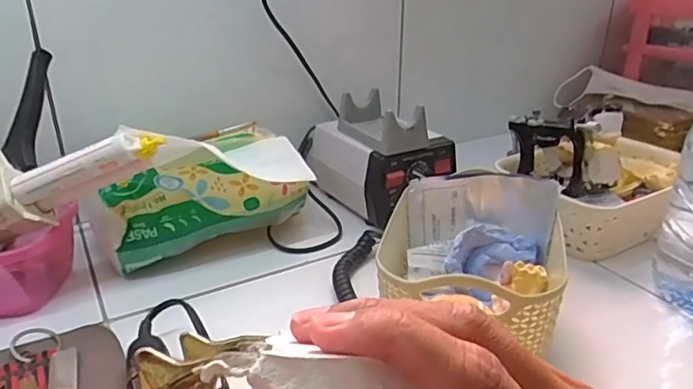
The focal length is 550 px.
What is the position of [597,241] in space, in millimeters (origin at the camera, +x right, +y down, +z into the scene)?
(224, 42, 492)

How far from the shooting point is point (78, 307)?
17.46 inches

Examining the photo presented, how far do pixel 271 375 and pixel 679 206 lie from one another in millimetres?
412

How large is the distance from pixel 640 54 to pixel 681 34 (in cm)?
6.4

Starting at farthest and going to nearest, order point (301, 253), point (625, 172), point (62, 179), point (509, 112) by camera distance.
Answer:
point (509, 112) > point (625, 172) > point (301, 253) > point (62, 179)

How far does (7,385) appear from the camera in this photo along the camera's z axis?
356 mm

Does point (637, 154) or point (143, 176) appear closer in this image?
point (143, 176)

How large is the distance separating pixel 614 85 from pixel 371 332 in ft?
2.714

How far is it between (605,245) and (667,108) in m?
0.387

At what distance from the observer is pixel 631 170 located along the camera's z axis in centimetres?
60.2

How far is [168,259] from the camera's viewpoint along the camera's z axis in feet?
1.629

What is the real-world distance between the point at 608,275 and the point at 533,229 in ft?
0.324

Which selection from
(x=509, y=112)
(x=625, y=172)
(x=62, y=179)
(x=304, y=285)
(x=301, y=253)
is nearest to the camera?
(x=62, y=179)

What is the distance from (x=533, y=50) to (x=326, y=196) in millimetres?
556

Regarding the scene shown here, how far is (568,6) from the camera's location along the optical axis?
91.3 centimetres

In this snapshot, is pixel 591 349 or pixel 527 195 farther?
pixel 591 349

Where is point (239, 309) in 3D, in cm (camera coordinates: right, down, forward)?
(-8.7, 9.3, 44.6)

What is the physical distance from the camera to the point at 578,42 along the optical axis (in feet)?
3.027

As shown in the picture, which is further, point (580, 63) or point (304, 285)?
point (580, 63)

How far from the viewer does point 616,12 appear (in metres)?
0.863

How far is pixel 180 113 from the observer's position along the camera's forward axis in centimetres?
69.7

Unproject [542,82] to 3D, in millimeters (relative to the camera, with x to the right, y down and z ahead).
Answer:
(346, -198, 972)

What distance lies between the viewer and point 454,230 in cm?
46.3
